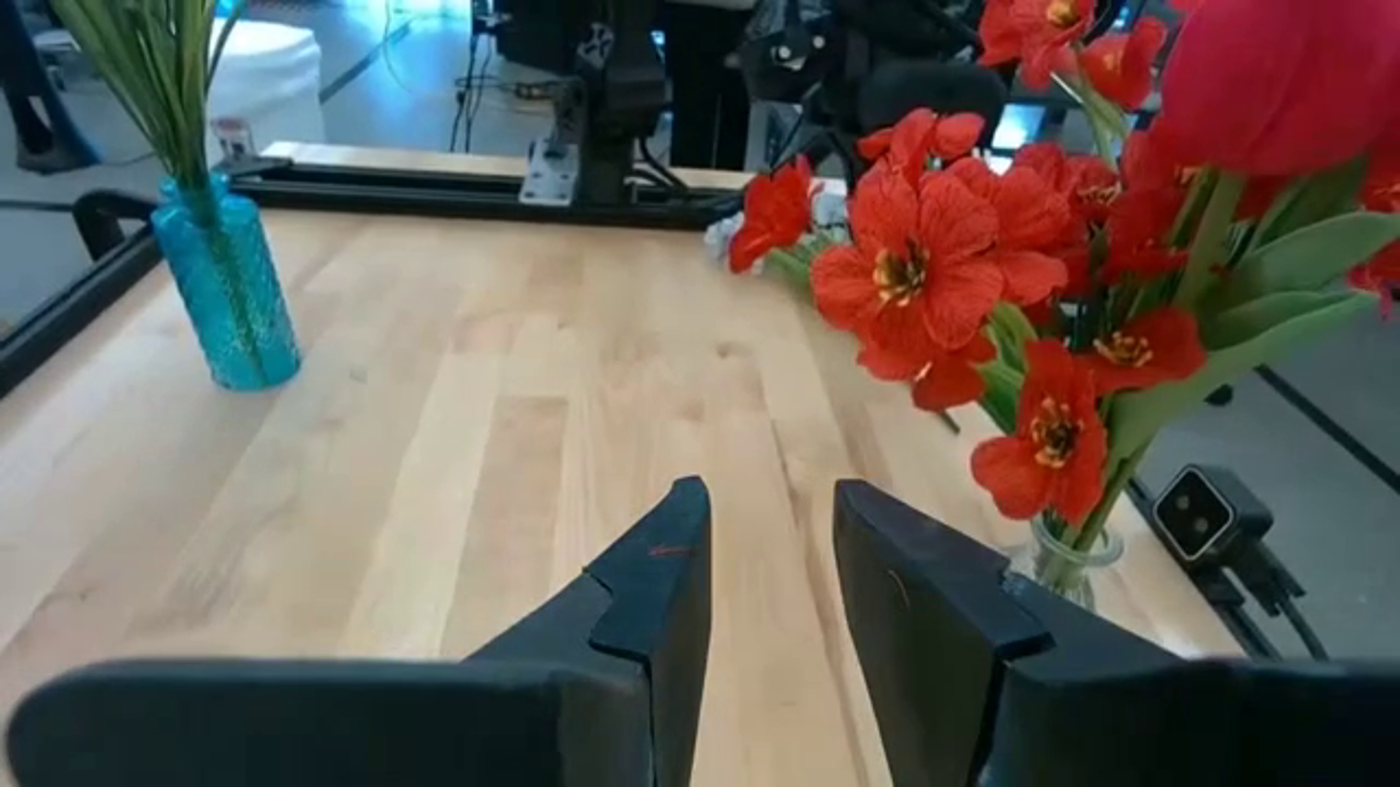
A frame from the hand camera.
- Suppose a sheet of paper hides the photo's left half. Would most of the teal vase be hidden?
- yes
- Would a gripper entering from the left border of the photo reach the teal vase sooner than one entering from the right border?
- yes
